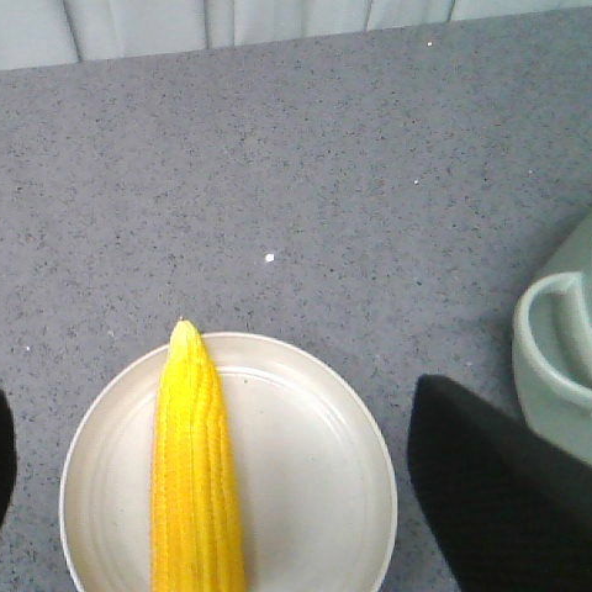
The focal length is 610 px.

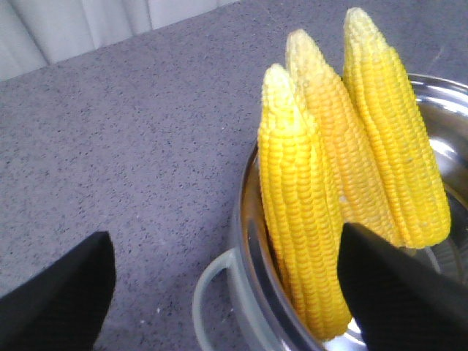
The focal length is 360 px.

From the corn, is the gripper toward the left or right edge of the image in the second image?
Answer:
Left
